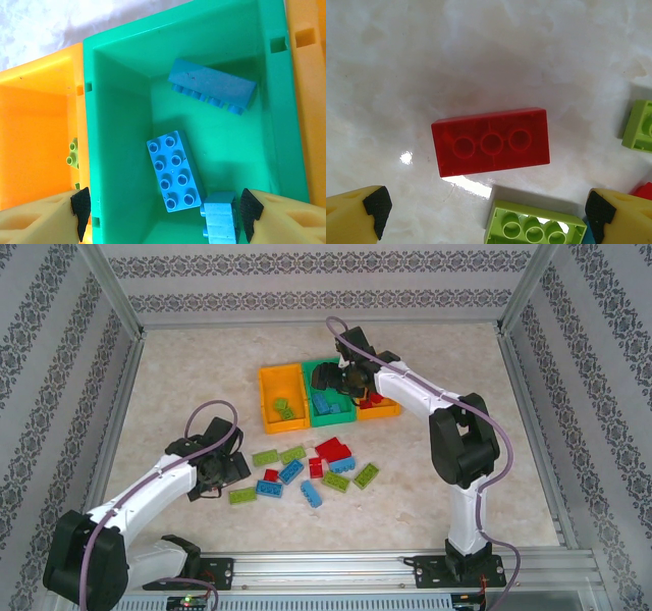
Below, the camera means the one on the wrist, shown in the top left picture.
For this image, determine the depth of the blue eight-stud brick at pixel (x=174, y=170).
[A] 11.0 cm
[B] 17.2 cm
B
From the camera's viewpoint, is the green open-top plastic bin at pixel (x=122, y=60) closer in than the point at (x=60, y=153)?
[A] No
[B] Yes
B
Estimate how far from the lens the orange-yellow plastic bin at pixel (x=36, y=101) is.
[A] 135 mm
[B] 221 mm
B
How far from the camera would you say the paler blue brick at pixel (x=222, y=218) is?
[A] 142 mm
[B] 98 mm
A
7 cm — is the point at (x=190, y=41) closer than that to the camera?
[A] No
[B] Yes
A
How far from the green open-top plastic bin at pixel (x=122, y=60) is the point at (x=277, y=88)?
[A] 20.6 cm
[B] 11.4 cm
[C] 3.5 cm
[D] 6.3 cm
B
